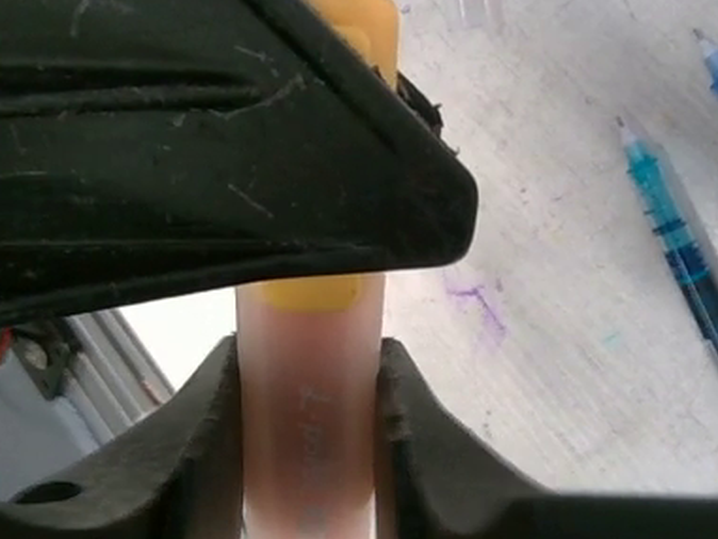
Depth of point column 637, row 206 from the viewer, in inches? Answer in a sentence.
The picture puts point column 637, row 206 at a depth of 8.3 in.
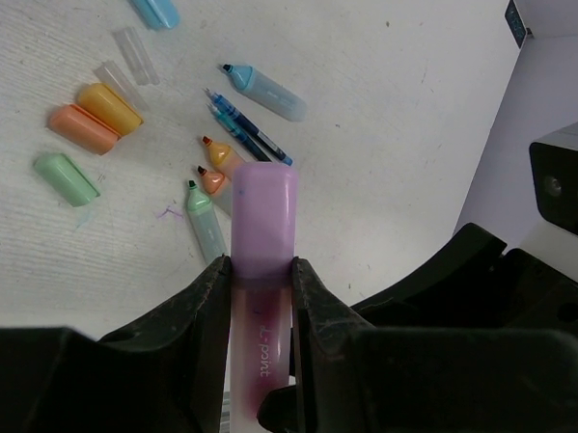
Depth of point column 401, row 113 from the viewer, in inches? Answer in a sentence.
The picture puts point column 401, row 113 at a depth of 20.8 in.
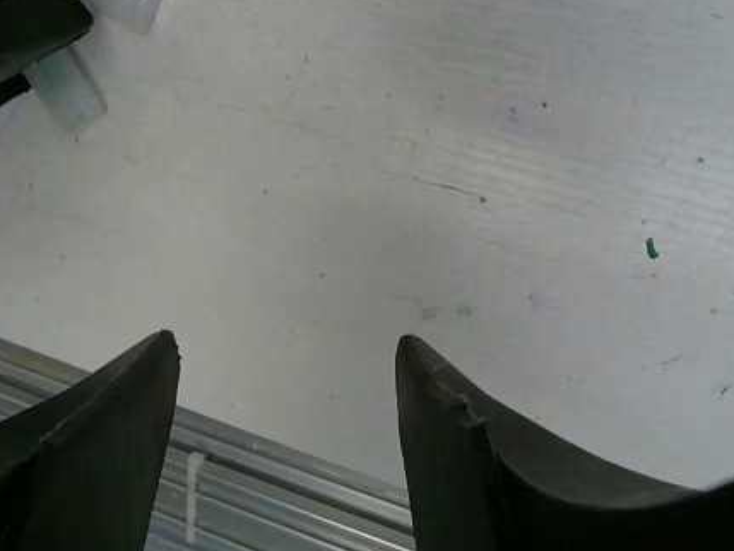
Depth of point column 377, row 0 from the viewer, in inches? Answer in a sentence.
The picture puts point column 377, row 0 at a depth of 9.4 in.
